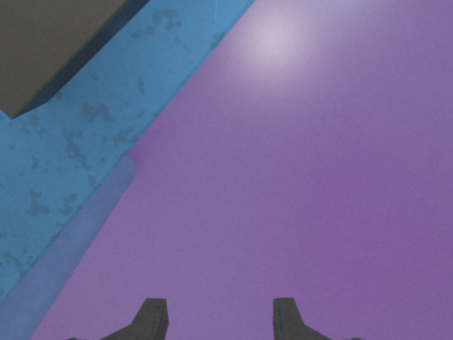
Query: In this camera frame, is the surface at [1, 80] above or below where the gripper is pointing, i.e. should it move up or down? Answer in JSON.
Result: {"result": "up"}
Query: Can you confirm the surface at [1, 80] lies to the right of the end effector? Answer in JSON.
Result: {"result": false}
Query: The surface at [64, 175]: left or right of the hand? Answer in JSON.
Result: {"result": "left"}
Query: In the eye-in-hand camera, how far vertically is the surface at [64, 175] from the gripper's approach line? [cm] Answer in JSON. Positive means up.
Result: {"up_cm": 1.3}
Query: distance from camera to the surface at [64, 175]? [cm] Answer in JSON.
Result: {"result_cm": 19.9}
